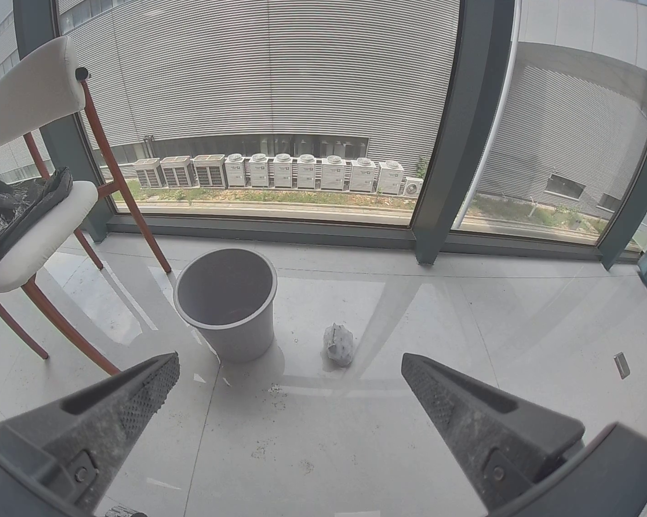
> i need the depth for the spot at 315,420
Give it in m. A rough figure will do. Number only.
0.40
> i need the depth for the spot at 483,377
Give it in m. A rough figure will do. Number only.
0.49
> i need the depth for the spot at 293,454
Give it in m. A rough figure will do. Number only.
0.35
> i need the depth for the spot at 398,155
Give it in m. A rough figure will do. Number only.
0.67
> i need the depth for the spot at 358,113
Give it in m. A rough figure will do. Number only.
0.58
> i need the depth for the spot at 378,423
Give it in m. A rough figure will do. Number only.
0.41
